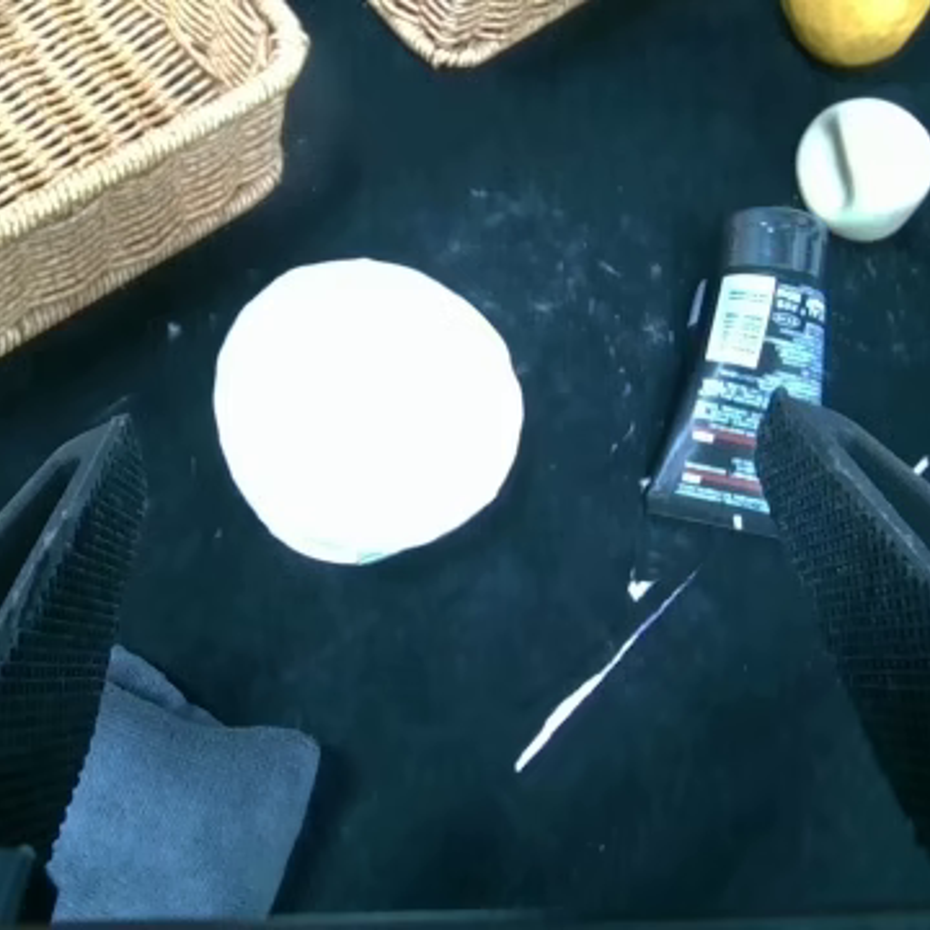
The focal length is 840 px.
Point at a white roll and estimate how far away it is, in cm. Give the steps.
Location: (365, 383)
Opposite edges: (226, 451), (510, 356)
Span in pixels = sqrt((510 - 226)**2 + (451 - 356)**2) = 299 px
Real span ~ 10.4 cm
Distance = focal length * real span / span in pixels = 840 * 10.4 / 299 = 29.2 cm
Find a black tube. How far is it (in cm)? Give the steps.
Location: (755, 313)
Opposite edges: (714, 521), (793, 211)
Span in pixels = sqrt((793 - 714)**2 + (521 - 211)**2) = 320 px
Real span ~ 12.7 cm
Distance = focal length * real span / span in pixels = 840 * 12.7 / 320 = 33.3 cm
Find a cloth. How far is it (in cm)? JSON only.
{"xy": [195, 789], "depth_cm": 22.3}
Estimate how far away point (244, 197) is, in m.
0.321
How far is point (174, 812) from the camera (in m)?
0.220
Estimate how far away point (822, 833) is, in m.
0.298
